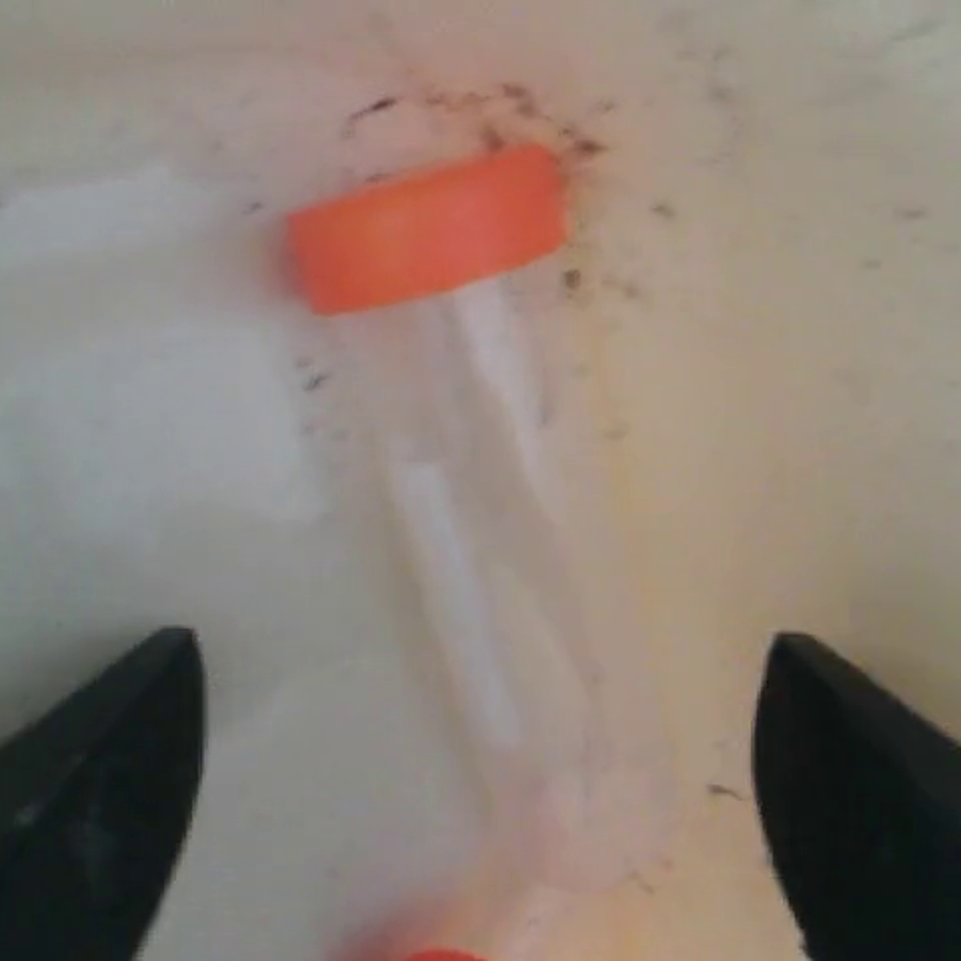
whats the distance gripper tips -> the orange cap at x=419, y=235
A: 39 mm
B: 56 mm
B
